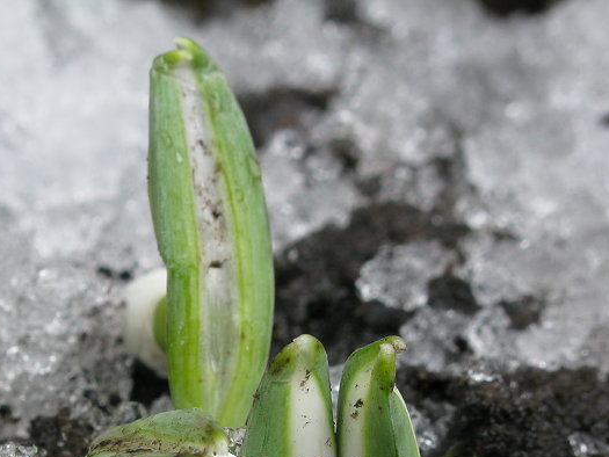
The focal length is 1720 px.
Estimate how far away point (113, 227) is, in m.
0.17
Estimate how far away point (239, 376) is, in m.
0.13
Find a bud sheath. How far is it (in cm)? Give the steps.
Position in the image: (208, 236)
Edge pixels: (186, 38), (226, 425)
Apparent size = √((226 - 186)² + (425 - 38)²) = 389 px
True size ≈ 2.8 cm
Depth = focal length · true size / apparent size = 1720 · 2.8 / 389 = 12.4 cm
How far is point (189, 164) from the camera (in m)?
0.12
